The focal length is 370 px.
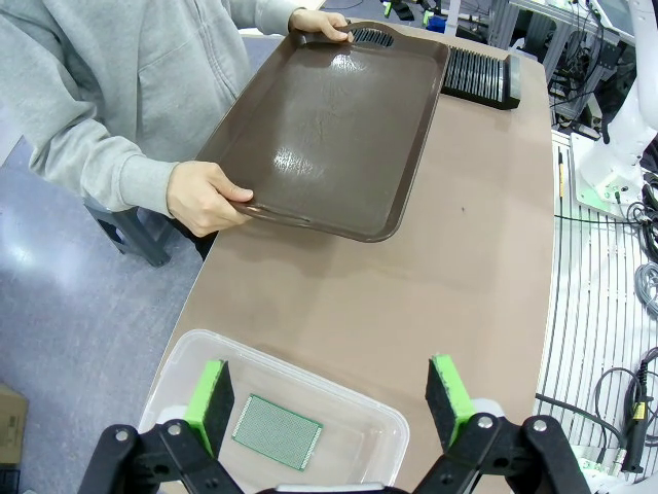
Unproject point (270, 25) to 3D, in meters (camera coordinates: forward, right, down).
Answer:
(0.615, -0.114, -0.436)

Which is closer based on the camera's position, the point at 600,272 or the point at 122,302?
the point at 600,272

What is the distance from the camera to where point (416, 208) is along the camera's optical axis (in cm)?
64.4

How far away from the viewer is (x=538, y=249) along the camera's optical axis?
60.0 cm

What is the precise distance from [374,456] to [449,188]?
476mm

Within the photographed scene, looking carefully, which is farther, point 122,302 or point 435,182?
point 122,302

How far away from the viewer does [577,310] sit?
0.680 m

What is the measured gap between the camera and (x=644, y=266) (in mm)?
701

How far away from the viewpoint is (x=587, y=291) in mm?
695

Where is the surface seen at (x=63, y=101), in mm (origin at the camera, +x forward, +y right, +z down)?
(391, -372, -210)

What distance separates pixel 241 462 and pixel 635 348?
0.861 metres

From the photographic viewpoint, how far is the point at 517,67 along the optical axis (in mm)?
739

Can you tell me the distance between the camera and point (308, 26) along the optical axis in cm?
57.8

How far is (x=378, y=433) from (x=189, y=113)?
0.592 m

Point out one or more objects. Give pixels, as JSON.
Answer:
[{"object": "clear box", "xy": [344, 420]}]

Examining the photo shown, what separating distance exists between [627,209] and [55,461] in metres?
2.334

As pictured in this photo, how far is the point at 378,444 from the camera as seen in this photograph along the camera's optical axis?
0.483 m

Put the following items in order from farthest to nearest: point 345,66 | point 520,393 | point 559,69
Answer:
point 559,69 > point 345,66 > point 520,393
